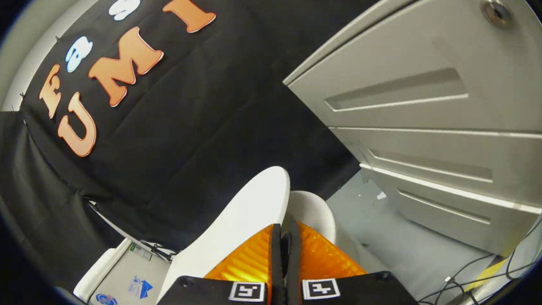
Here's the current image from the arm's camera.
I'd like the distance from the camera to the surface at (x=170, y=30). Approximately 30 inches
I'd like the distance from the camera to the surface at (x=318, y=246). Approximately 4 inches
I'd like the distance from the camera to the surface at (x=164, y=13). Approximately 28 inches
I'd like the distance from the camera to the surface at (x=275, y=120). Approximately 38 inches
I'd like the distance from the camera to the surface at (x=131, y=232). Approximately 41 inches
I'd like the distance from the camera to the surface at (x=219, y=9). Approximately 31 inches
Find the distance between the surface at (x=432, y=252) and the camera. Approximately 16 inches
